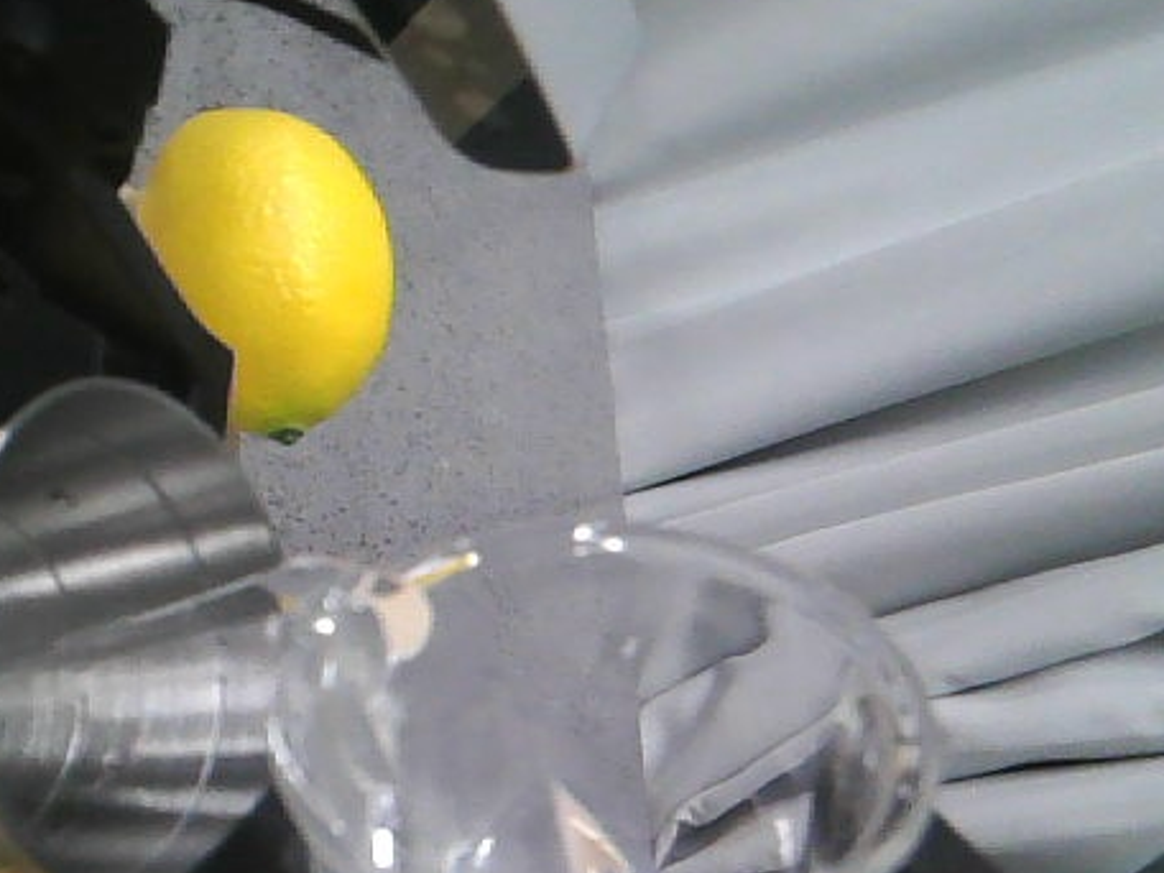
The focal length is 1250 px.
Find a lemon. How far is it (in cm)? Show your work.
Position in the image: (256, 213)
Opposite edges: (212, 111), (345, 398)
Apparent span = sqrt((345 - 212)^2 + (398 - 111)^2) = 316 px
Actual span: about 7.8 cm
Distance = focal length * actual span / apparent span = 1250 * 7.8 / 316 = 30.9 cm
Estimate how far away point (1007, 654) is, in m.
0.564
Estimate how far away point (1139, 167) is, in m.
0.619
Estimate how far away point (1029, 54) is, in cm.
69.7
